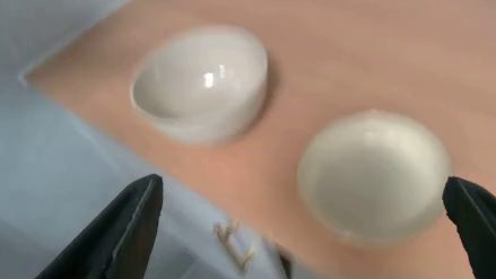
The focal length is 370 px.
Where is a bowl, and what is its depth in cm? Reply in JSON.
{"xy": [201, 78], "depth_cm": 46.2}
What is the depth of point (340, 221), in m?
0.346
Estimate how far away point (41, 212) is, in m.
0.717
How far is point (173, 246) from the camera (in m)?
1.079
